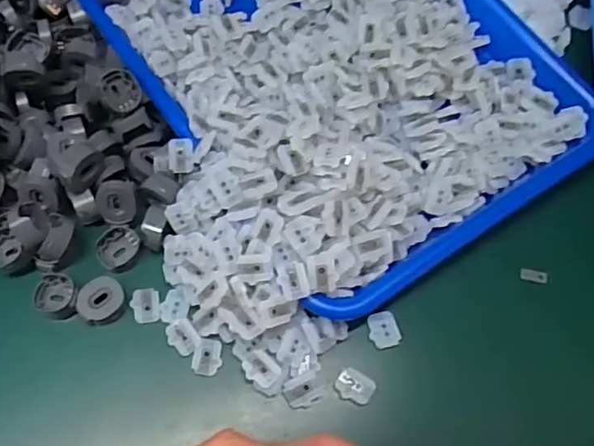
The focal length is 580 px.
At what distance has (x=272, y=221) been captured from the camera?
339 mm

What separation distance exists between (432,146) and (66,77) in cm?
25.6

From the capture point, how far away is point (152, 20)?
0.414 m

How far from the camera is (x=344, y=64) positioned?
41.3cm

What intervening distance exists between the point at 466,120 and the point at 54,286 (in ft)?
0.970

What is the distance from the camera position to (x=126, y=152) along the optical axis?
0.376 m

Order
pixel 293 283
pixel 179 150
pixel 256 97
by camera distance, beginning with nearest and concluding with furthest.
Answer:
pixel 293 283 < pixel 179 150 < pixel 256 97

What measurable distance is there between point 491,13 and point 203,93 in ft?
0.712

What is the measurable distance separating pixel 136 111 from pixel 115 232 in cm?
8.0

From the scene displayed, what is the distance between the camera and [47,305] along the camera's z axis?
0.340m

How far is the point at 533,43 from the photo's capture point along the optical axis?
0.428m

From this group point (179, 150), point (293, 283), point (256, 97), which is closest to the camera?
point (293, 283)

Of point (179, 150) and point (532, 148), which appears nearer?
point (179, 150)

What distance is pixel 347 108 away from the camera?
38.9cm

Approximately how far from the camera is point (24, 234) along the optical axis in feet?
1.079

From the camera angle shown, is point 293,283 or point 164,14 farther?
point 164,14

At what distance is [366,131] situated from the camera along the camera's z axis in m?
0.399

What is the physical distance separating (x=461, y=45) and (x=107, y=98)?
0.829 ft

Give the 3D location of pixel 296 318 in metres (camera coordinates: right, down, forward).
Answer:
(-0.001, 0.058, 0.346)

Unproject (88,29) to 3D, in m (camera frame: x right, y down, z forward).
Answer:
(-0.155, -0.142, 0.417)

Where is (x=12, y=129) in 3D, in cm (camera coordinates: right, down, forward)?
(-17.8, -5.8, 34.5)

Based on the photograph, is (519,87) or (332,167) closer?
(332,167)

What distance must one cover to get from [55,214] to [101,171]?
4.0cm
